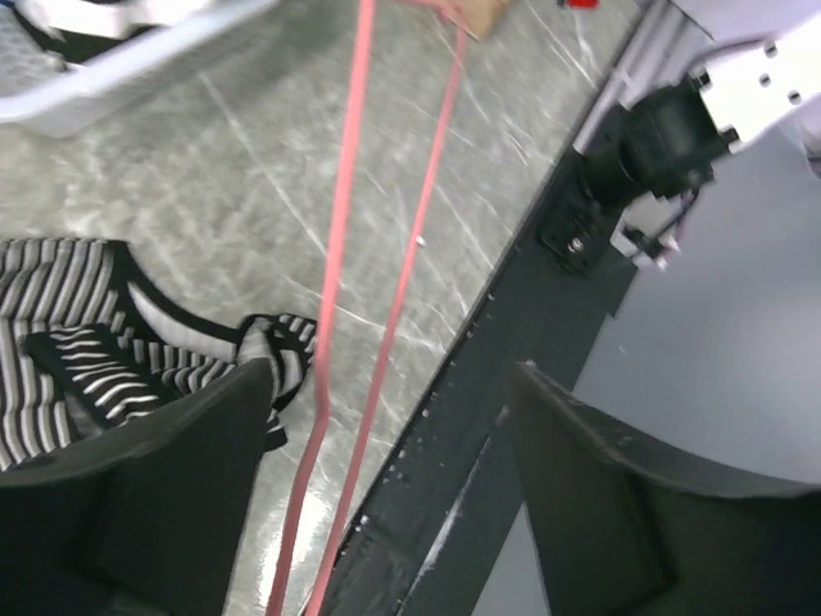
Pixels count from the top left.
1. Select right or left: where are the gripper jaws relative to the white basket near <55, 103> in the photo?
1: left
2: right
2
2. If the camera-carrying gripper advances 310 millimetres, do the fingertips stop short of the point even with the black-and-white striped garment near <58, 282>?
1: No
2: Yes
1
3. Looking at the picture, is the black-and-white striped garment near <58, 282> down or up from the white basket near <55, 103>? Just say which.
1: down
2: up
1
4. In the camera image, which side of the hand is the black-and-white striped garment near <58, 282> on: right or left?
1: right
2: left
2
